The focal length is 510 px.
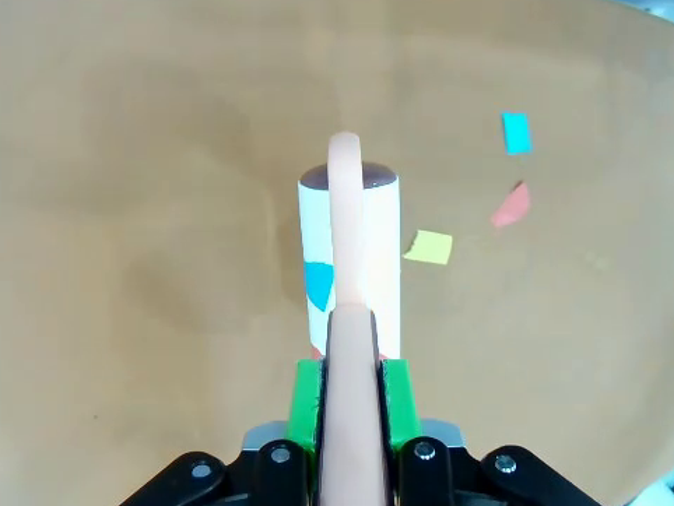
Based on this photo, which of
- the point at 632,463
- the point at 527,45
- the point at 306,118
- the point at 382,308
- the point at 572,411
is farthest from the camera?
the point at 632,463

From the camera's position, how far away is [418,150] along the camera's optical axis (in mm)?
293

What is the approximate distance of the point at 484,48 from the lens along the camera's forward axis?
0.294 metres

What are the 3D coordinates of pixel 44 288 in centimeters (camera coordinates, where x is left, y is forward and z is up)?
(15.2, 23.2, -1.8)

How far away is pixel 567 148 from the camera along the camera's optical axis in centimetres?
33.9

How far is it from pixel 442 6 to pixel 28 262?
10.76 inches

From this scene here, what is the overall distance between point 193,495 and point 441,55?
0.272 meters

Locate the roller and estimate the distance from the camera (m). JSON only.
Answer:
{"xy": [348, 249], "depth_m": 0.156}

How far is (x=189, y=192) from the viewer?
252mm

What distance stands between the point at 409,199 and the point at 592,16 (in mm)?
212

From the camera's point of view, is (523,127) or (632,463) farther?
(632,463)

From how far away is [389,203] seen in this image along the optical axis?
0.175m

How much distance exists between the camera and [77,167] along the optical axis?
0.745ft

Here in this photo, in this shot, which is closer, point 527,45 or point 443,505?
point 443,505

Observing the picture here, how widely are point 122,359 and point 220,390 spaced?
0.197 feet

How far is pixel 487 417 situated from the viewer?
0.370 m

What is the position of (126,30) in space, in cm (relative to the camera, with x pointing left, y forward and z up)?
(10.5, 22.1, 11.1)

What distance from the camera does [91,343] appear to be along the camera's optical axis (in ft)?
0.818
